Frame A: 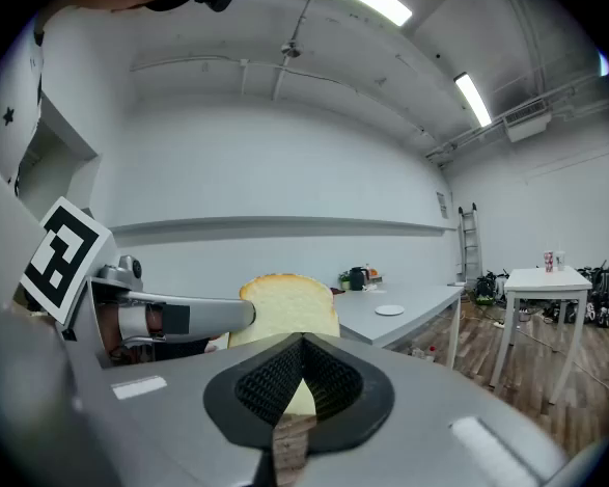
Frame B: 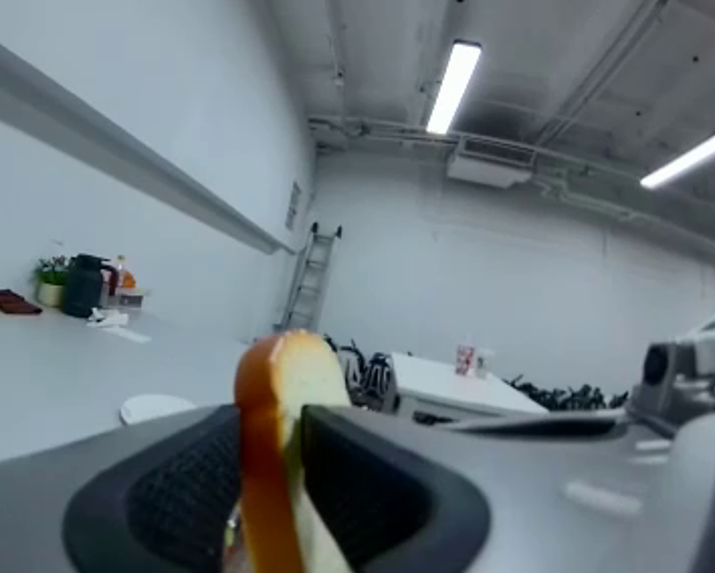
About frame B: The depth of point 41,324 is two feet.
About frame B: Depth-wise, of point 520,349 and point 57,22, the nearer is point 57,22.
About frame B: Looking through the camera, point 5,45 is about one foot away.
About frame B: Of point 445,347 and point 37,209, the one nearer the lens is point 37,209.
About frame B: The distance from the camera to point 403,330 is thirteen feet.
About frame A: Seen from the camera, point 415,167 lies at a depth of eight feet.
